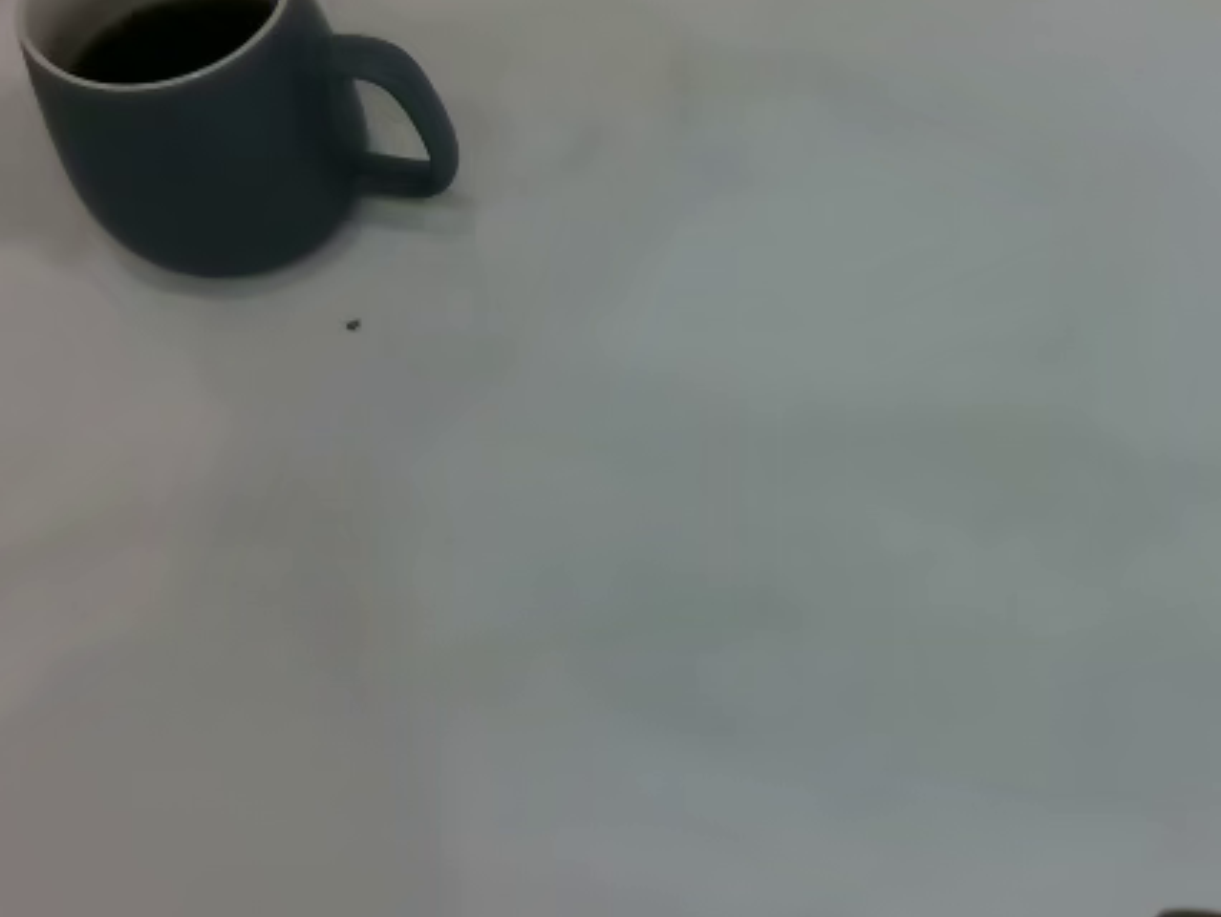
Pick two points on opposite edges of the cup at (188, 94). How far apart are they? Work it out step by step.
Physical span: about 9.3 cm
Edge pixels: (61, 155), (328, 29)
Apparent span = sqrt((328 - 61)^2 + (155 - 29)^2) = 295 px
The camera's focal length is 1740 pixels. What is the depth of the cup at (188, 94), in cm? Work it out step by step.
Depth = focal length * physical span / apparent span = 1740 * 9.3 / 295 = 54.9 cm
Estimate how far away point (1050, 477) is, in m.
0.558
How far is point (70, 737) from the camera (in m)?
0.506
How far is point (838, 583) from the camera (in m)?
0.537
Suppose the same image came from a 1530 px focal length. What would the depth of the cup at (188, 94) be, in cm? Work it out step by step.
Depth = focal length * physical span / apparent span = 1530 * 9.3 / 295 = 48.2 cm
